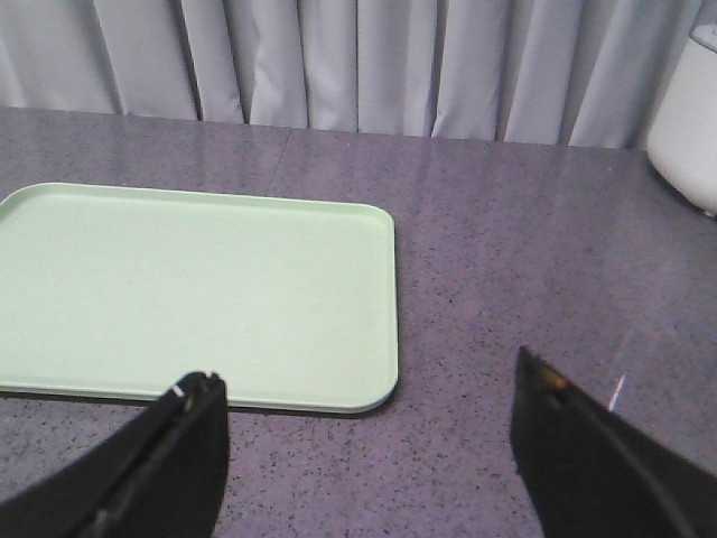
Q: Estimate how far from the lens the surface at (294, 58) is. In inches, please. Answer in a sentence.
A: The surface at (294, 58) has a depth from the camera of 28.3 inches.
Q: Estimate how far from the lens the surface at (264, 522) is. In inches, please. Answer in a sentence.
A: The surface at (264, 522) has a depth from the camera of 11.9 inches.
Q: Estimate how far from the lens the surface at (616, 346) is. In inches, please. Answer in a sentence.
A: The surface at (616, 346) has a depth from the camera of 16.9 inches.
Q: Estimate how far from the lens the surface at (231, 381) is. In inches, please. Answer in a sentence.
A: The surface at (231, 381) has a depth from the camera of 14.8 inches.
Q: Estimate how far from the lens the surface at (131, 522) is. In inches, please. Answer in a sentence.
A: The surface at (131, 522) has a depth from the camera of 2.9 inches.
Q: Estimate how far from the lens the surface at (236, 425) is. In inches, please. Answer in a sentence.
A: The surface at (236, 425) has a depth from the camera of 13.8 inches.
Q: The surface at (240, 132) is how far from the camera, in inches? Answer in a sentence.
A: In this image, the depth of the surface at (240, 132) is roughly 28.8 inches.
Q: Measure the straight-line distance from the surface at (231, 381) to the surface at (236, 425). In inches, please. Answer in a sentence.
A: The direct distance between the surface at (231, 381) and the surface at (236, 425) works out to 1.4 inches.
